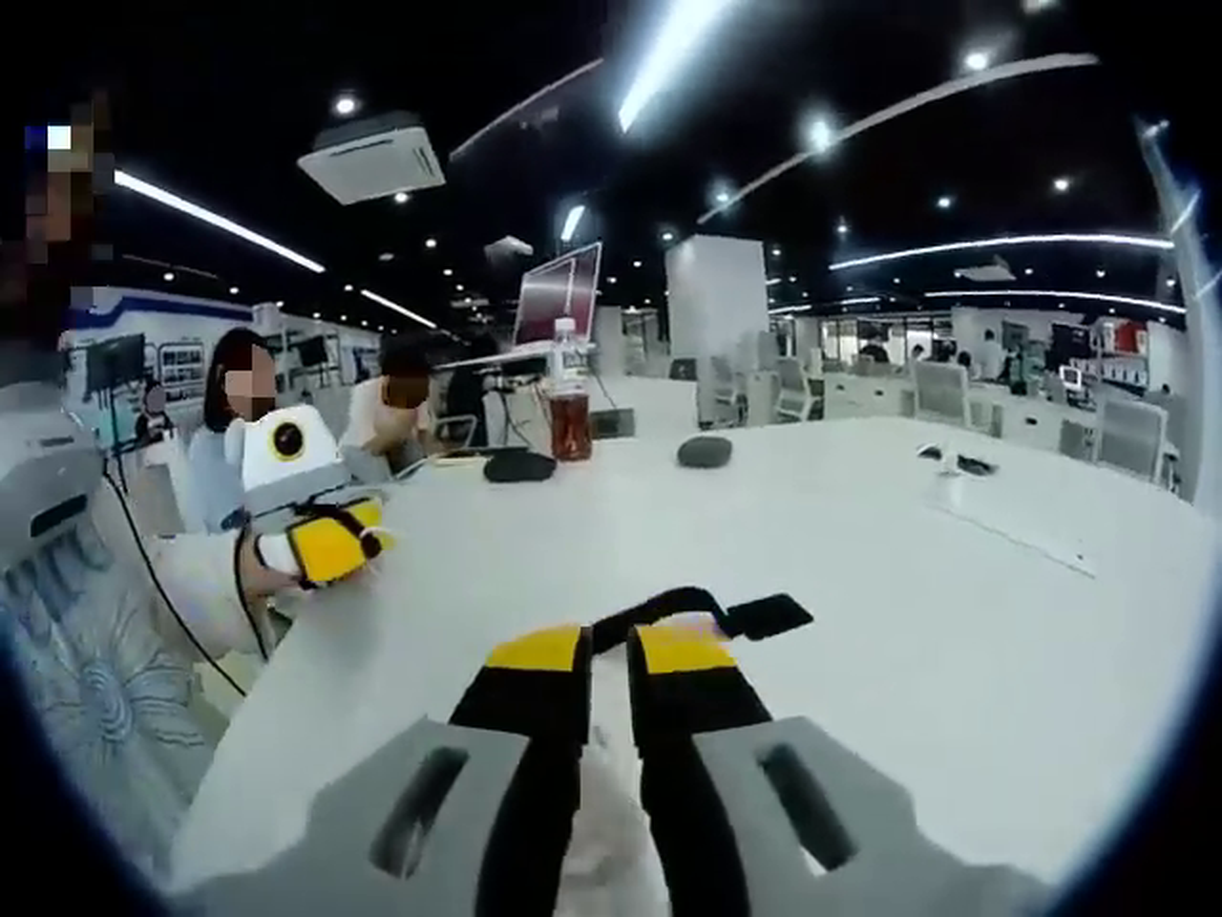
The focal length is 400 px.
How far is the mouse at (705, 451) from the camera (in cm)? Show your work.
Physical size ≈ 7.6 cm
Edges: (678, 451), (730, 451)
Apparent size = 730 − 678 = 52 px
Depth = focal length × physical size ÷ apparent size = 400 × 7.6 ÷ 52 = 58.5 cm
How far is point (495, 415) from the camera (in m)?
2.040
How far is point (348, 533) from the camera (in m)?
0.146
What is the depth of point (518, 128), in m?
0.754
